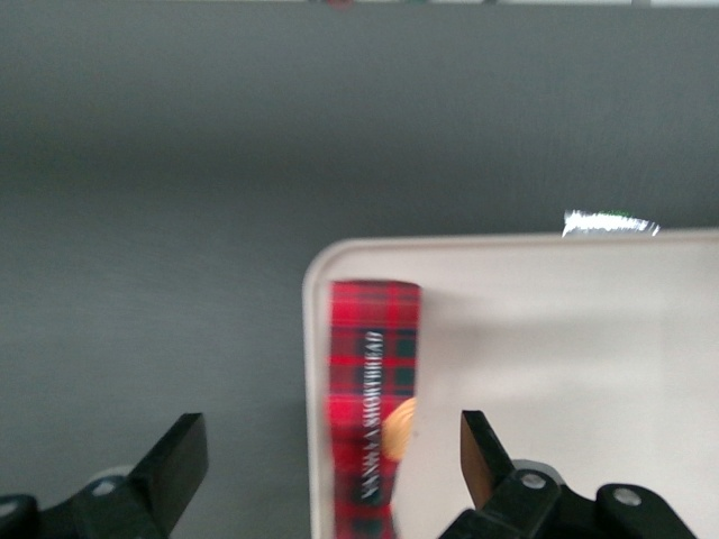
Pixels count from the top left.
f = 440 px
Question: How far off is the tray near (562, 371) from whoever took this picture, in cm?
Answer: 30 cm.

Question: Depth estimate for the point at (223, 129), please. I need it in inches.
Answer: 12 in.

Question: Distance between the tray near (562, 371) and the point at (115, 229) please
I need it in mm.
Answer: 320 mm.

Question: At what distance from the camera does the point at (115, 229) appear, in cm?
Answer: 29 cm.

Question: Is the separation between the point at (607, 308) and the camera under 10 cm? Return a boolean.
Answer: False

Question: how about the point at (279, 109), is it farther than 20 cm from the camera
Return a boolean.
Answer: True

